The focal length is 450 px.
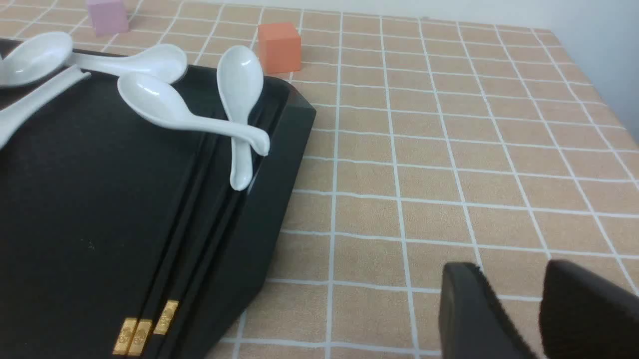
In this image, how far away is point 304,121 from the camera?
1.178 ft

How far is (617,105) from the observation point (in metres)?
0.654

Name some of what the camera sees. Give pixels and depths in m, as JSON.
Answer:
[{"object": "glossy black plastic tray", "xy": [99, 199], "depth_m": 0.304}]

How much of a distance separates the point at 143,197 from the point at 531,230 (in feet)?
0.892

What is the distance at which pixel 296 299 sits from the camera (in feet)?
0.879

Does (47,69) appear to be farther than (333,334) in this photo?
Yes

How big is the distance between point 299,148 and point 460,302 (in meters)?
0.250

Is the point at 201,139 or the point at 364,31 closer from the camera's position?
the point at 201,139

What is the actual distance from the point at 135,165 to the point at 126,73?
4.10 inches

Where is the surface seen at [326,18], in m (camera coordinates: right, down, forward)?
(0.007, -0.204, 0.562)

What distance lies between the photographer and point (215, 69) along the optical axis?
0.412 metres

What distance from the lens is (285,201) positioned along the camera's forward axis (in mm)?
296

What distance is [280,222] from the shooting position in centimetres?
28.3

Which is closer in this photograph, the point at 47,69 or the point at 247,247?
the point at 247,247

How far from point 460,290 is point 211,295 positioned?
0.586ft

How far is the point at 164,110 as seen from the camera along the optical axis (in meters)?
0.350

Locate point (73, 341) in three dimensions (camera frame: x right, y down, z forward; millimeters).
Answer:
(-127, 81, 233)

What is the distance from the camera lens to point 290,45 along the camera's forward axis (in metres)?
0.440
